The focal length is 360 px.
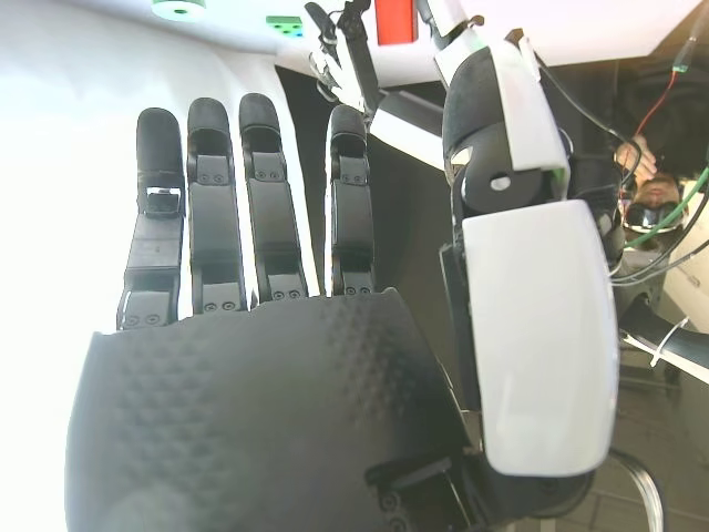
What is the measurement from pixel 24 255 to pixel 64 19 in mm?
272

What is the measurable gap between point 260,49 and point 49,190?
387 mm

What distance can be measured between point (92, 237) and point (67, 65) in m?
0.191

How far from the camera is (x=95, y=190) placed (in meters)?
0.382

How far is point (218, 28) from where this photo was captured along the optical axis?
46.7cm

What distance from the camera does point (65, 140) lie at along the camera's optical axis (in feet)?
1.181

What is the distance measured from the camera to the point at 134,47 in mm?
419

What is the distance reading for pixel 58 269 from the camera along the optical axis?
1.189 ft

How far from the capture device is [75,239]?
0.371m

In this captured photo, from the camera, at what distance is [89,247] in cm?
38.0

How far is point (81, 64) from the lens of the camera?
1.227 ft

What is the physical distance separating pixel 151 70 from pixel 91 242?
0.758 ft

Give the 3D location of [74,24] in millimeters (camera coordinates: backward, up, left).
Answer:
(-376, 298, 322)

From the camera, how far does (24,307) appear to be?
1.129ft

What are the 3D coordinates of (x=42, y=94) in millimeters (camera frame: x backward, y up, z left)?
(-348, 201, 330)

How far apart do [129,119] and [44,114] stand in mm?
82

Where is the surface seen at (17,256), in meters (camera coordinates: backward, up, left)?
(-0.338, 0.029, 0.343)
